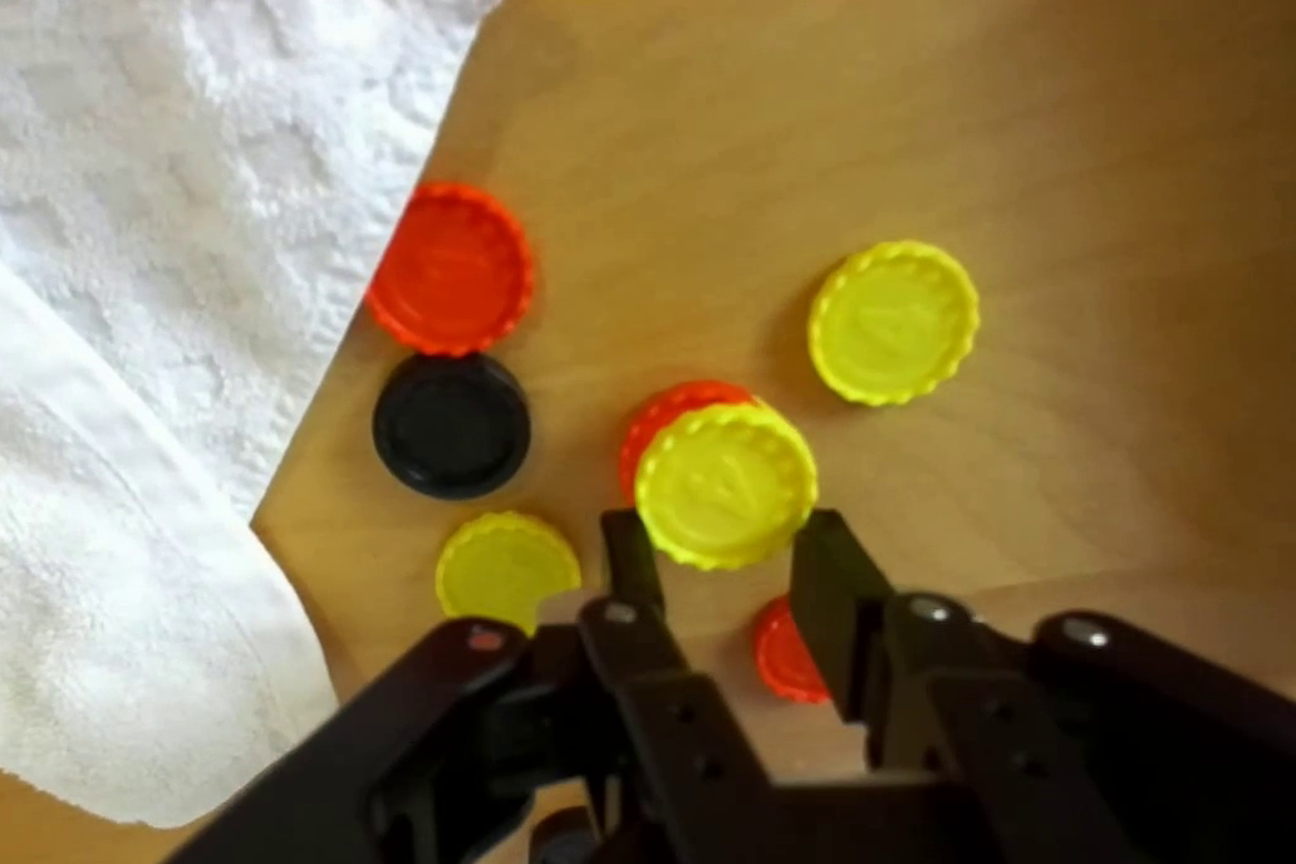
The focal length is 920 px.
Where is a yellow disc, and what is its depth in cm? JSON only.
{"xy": [725, 474], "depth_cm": 16.3}
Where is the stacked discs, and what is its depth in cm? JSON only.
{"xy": [659, 420], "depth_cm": 17.4}
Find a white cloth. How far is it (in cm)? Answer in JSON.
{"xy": [67, 378], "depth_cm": 16.8}
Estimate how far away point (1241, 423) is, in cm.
19.3
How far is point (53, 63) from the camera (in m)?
0.139
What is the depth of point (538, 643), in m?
0.129
